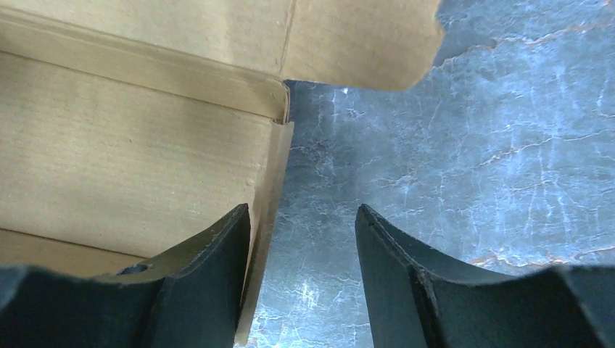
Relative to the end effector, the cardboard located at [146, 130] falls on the left.
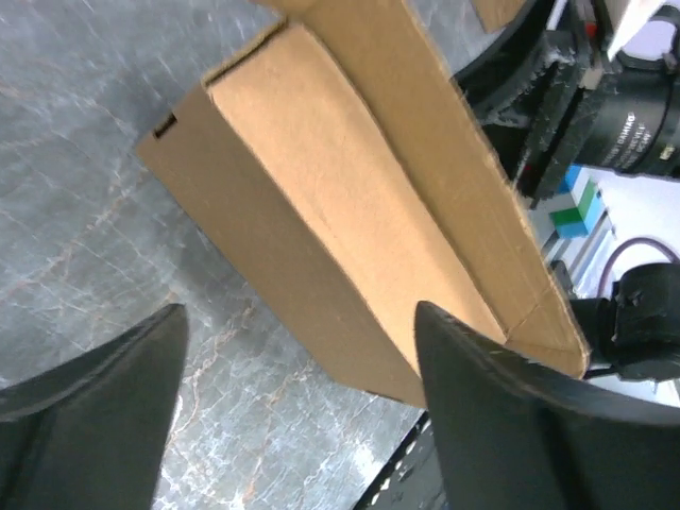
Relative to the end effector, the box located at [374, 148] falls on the right.
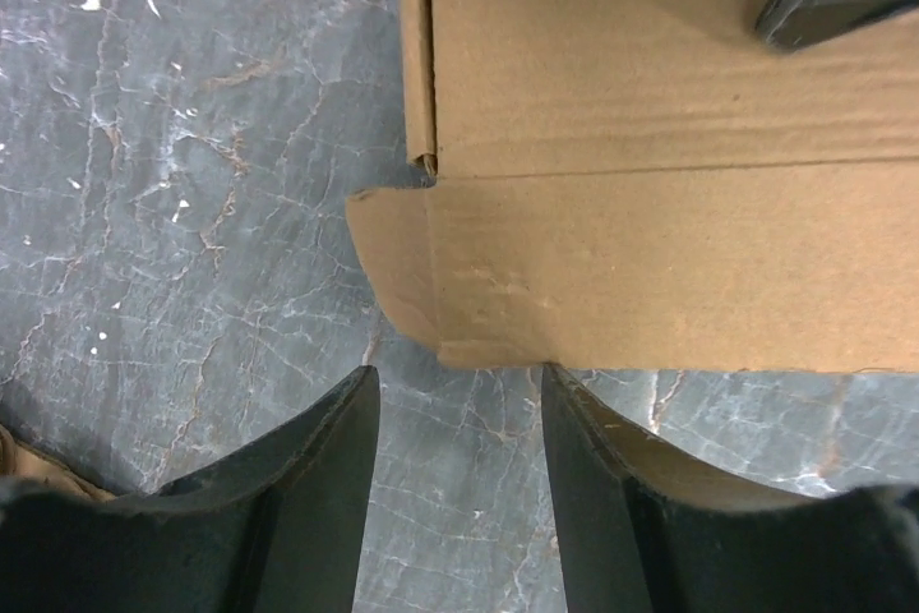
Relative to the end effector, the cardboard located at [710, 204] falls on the right.
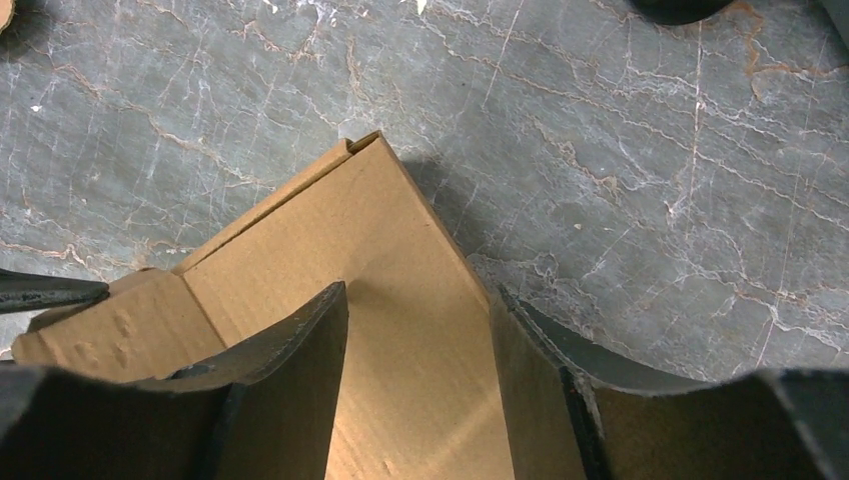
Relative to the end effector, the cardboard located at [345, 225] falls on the left.
